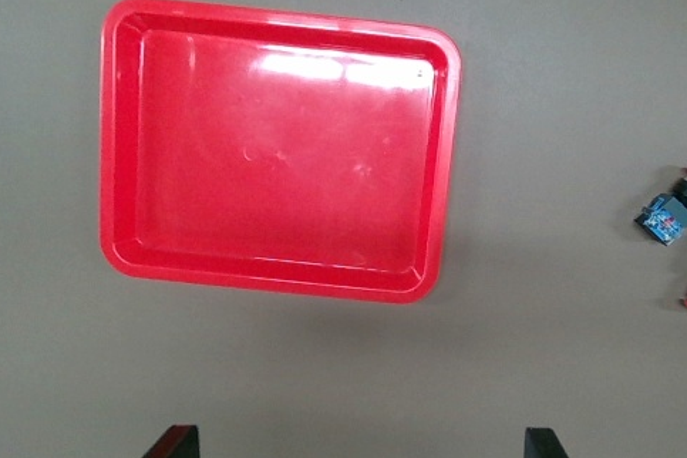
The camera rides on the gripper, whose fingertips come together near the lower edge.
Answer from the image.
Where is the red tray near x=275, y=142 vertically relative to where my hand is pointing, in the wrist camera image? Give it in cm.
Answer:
up 11.6 cm
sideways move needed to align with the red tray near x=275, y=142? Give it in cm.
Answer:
left 11.3 cm
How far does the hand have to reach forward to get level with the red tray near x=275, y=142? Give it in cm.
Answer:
39.4 cm
